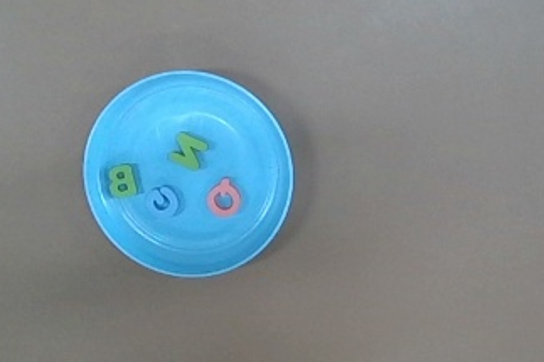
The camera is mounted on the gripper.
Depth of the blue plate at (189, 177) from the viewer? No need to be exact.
25 inches.

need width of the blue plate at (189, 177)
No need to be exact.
8 inches.

